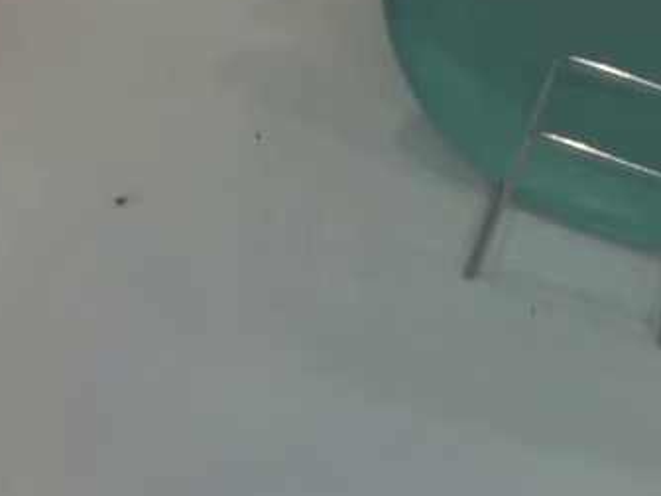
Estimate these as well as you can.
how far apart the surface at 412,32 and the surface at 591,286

The direct distance between the surface at 412,32 and the surface at 591,286 works out to 0.127 meters.

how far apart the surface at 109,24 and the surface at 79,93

The direct distance between the surface at 109,24 and the surface at 79,93 works out to 0.041 meters.

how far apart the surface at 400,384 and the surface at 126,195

The direct distance between the surface at 400,384 and the surface at 126,195 works out to 0.147 meters.

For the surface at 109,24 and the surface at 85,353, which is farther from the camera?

In terms of distance to the camera, between the surface at 109,24 and the surface at 85,353 the larger belongs to the surface at 109,24.

